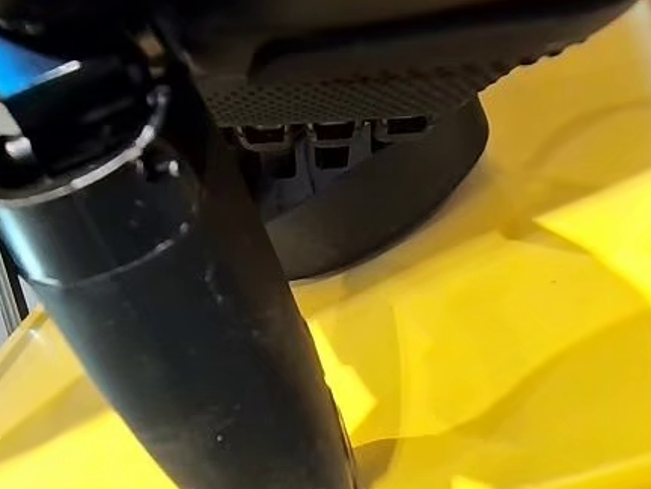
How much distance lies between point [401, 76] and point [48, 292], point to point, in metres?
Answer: The distance is about 0.053 m.
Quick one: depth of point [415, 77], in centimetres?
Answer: 6.5 cm.
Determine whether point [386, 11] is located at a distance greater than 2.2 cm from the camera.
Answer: Yes
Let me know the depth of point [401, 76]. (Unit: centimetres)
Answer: Somewhere near 6.4 cm.
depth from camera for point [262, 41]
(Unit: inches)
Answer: About 2.1 in.
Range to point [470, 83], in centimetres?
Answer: 6.8 cm or so.
